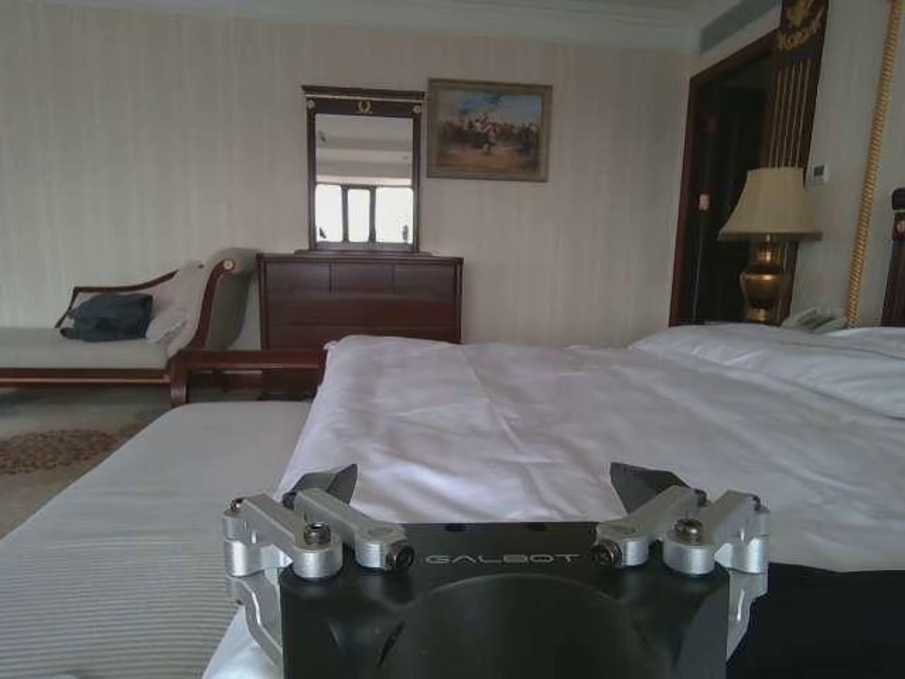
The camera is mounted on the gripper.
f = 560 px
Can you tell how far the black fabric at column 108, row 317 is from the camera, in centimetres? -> ~292.8 cm.
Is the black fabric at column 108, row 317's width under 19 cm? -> No.
